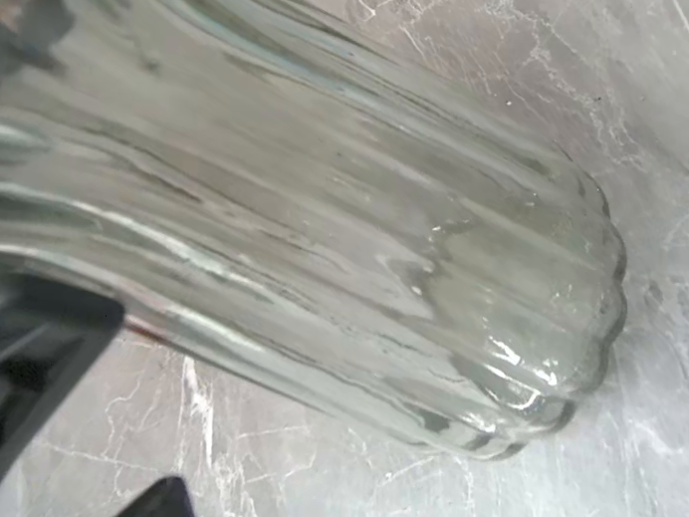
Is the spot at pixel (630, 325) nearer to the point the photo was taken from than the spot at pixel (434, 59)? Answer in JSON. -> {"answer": true}
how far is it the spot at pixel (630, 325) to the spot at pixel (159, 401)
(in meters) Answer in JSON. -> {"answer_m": 0.221}
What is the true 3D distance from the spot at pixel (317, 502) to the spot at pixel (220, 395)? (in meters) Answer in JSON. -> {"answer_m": 0.069}
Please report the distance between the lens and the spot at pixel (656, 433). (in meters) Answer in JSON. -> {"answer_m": 0.208}
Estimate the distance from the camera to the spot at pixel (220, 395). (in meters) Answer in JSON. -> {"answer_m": 0.330}
